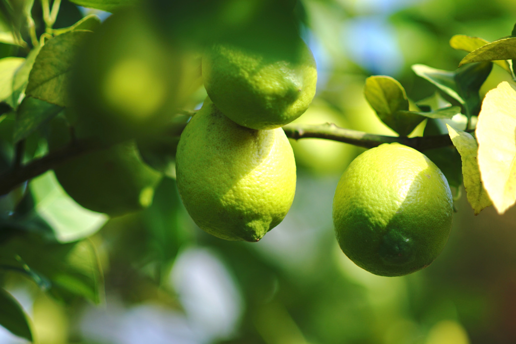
Q1. Estimate, in the real 3D scene, the distance from the green leaf at pixel x=470, y=168 to the green lemon at pixel x=234, y=176.
1. 12.1 centimetres 2. 3.5 centimetres 3. 6.5 centimetres
A1. 1

Q2. Would a 10 centimetres slot accommodate the green lemon at pixel x=234, y=176 widthwise?
1. No 2. Yes
A2. 2

Q3. What's the range from the camera to the green lemon at pixel x=234, y=176?
1. 30.6 centimetres 2. 3.0 centimetres 3. 6.6 centimetres 4. 14.2 centimetres
A3. 1

Q4. What's the distance to the green leaf at pixel x=470, y=168 from the camera position?
1. 42.3 centimetres 2. 29.7 centimetres
A4. 2

